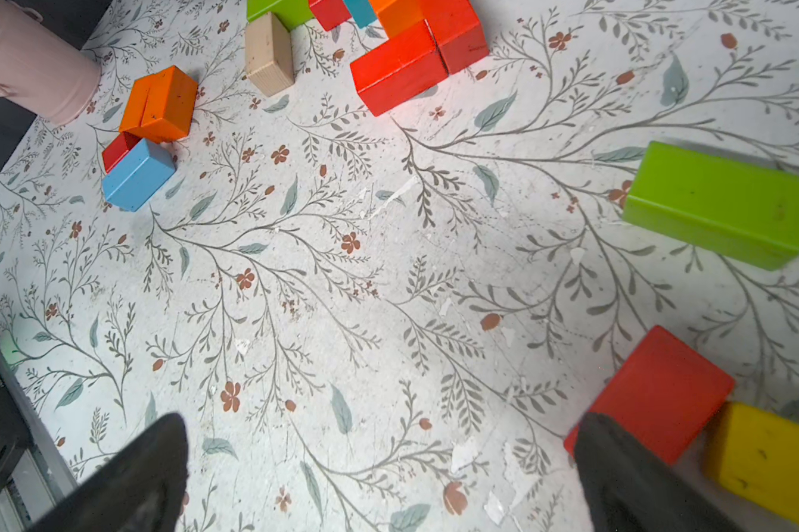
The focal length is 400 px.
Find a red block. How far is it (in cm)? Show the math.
Location: (400, 69)
Opposite edges: (357, 91), (437, 47)
Apparent size = √((437 - 357)² + (91 - 47)²) = 91 px
Physical size ≈ 5.9 cm
Distance = focal length · physical size / apparent size = 400 · 5.9 / 91 = 25.9 cm
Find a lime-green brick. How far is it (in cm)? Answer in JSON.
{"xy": [726, 205], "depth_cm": 16.4}
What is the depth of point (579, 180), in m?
0.222
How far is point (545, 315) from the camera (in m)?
0.205
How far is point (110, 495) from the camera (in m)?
0.070
